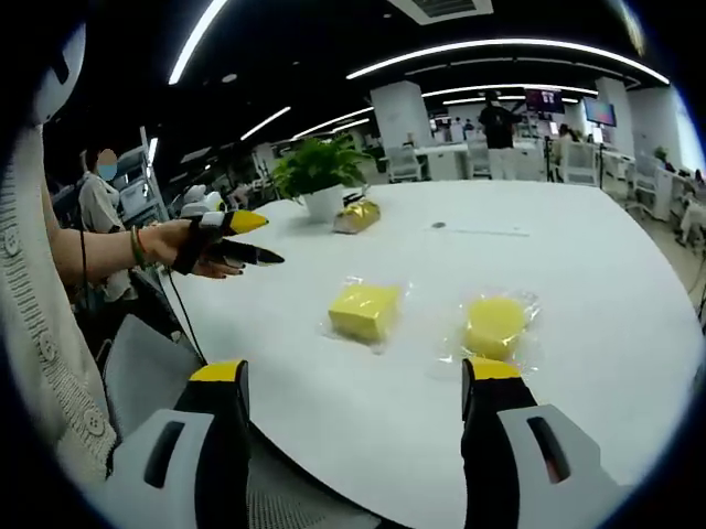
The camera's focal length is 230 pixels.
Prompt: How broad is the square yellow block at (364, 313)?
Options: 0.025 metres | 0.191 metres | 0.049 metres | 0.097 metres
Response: 0.097 metres

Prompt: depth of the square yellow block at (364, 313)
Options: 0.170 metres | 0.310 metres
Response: 0.310 metres

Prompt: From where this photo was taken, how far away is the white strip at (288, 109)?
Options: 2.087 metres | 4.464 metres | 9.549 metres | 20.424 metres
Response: 4.464 metres

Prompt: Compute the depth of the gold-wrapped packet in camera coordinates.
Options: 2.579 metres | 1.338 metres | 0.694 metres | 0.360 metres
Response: 0.694 metres

